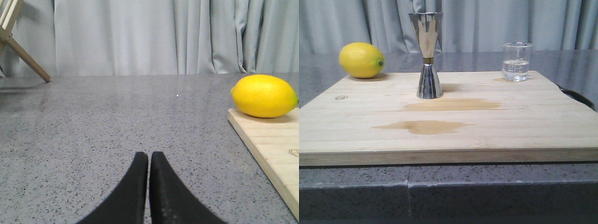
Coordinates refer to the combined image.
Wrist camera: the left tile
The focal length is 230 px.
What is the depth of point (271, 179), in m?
0.242
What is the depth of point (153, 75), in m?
0.698
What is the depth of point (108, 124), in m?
0.389
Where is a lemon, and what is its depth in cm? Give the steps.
Pixel: (265, 95)
Endpoints: (264, 74), (264, 117)
Span in pixels = 117 - 74 = 43 px
Physical span ≈ 6.3 cm
Depth = focal length · physical span / span in pixels = 230 · 6.3 / 43 = 33.7 cm
